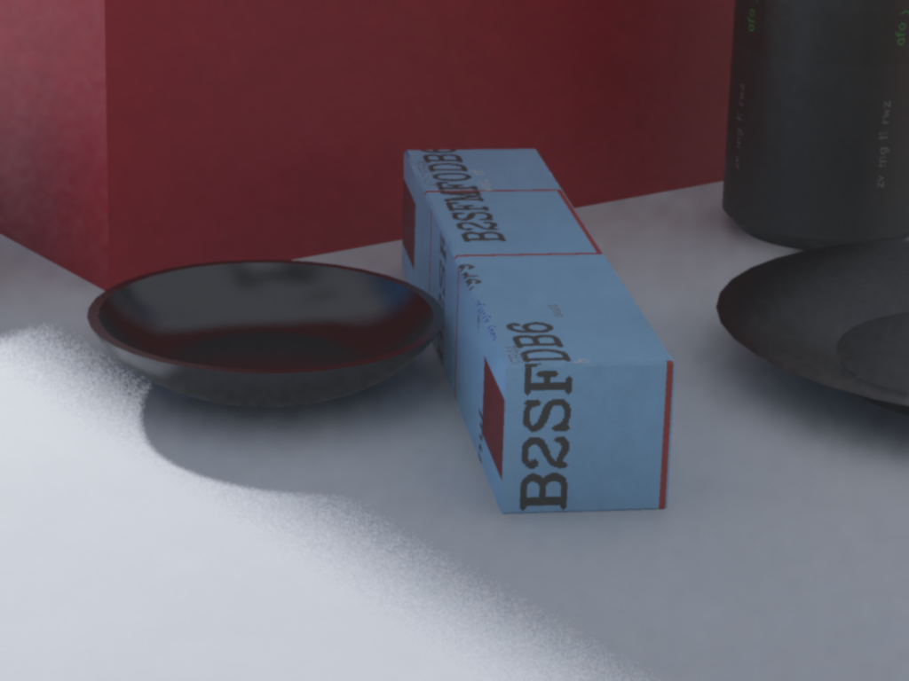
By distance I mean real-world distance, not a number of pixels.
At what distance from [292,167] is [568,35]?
0.113 meters

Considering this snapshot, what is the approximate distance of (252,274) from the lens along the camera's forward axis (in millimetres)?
765

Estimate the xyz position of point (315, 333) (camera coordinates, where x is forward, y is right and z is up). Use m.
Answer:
(0.752, -0.040, 0.002)

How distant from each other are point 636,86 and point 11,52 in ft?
0.704

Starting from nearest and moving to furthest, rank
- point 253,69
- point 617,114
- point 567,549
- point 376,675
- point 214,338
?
point 376,675 → point 567,549 → point 214,338 → point 253,69 → point 617,114

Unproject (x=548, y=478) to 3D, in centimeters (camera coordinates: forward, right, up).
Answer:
(64.0, 2.3, -3.4)

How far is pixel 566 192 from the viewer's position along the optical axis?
0.894 m

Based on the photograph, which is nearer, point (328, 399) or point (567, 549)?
point (567, 549)

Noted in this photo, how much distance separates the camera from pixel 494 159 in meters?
0.806

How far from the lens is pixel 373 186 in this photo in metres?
0.844

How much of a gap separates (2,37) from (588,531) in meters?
0.295

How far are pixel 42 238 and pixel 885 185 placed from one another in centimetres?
26.9

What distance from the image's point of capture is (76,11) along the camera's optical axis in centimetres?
78.2

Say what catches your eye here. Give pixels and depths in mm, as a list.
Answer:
- bowl [265,329]: 755 mm

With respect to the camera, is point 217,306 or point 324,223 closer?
point 217,306

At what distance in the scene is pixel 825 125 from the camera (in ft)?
2.748

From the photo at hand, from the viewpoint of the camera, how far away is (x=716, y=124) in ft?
3.038

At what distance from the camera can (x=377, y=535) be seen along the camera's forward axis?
628mm
